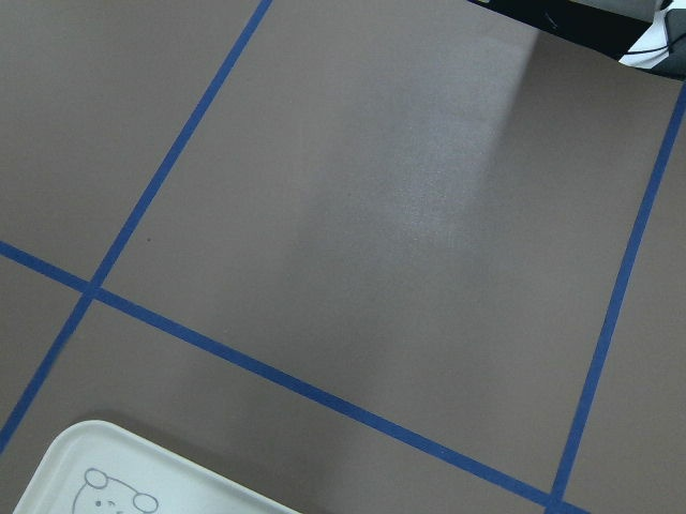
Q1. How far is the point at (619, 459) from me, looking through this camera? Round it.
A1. Around 39 cm.

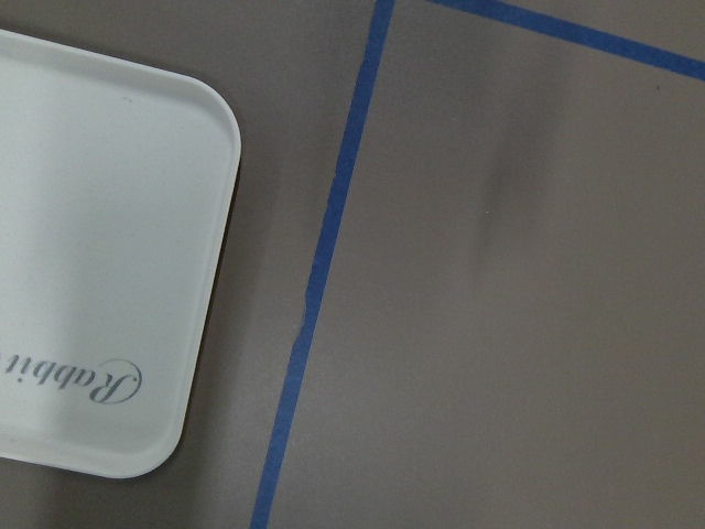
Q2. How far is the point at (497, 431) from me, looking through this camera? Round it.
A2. Around 31 cm.

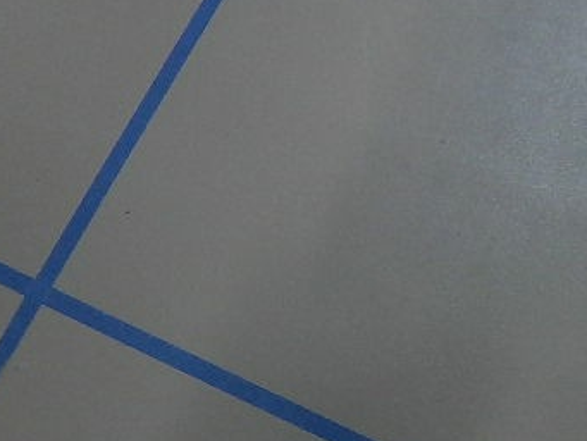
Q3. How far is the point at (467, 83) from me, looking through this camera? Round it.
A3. Around 44 cm.

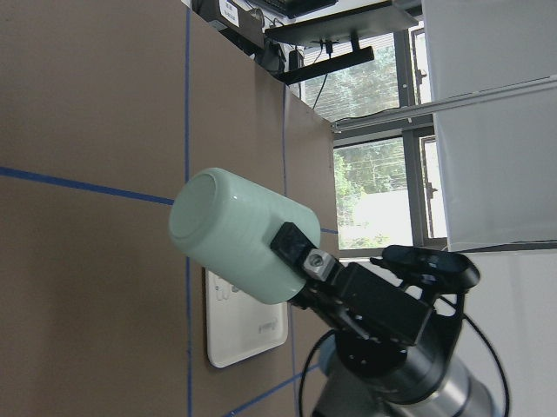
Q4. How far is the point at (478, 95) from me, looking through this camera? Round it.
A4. Around 148 cm.

